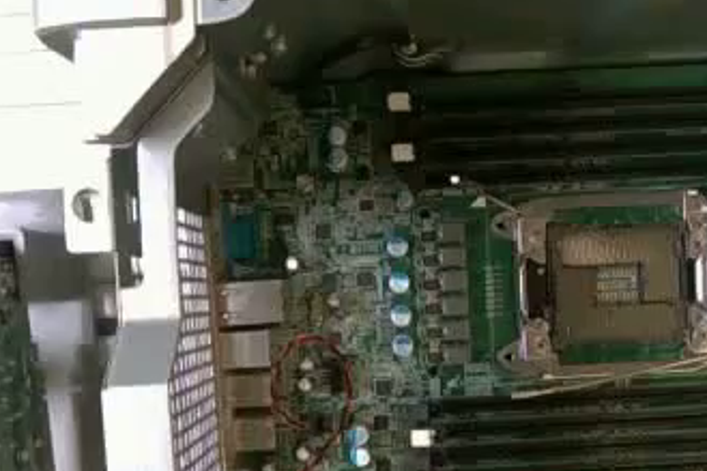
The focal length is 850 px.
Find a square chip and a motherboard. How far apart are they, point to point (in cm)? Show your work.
Square chip: pixel (615, 274), depth ≈ 35.7 cm
Motherboard: pixel (544, 310), depth ≈ 35.6 cm
Difference across the image ≈ 3.4 cm
Depth difference = 35.7 - 35.6 = 0.1 cm
Distance = √(difference across the image² + depth difference²) = √(3.4² + 0.1²) = 3.4 cm
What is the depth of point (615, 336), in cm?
35.7
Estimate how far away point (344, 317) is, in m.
0.36
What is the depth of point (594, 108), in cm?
35.2
